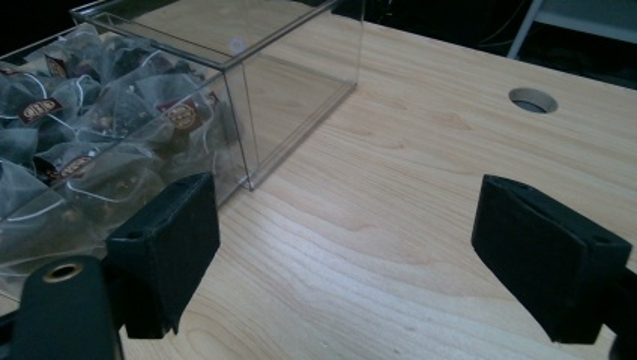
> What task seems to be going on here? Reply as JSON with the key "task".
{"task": "possibly picking up a small mesh bag from a clear box, though the gripper has not grasped one yet"}
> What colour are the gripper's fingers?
The gripper's fingers are black.
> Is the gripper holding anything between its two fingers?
No, there is nothing between the gripper's fingers.
> Say how much deeper the spot at pixel (558, 182) sits than the spot at pixel (594, 234). No need to be exact.
roughly 21 cm
> Work out how far the box wall located at (301, 83) is from the camera's viewpoint. No need to be exact.
roughly 27 cm
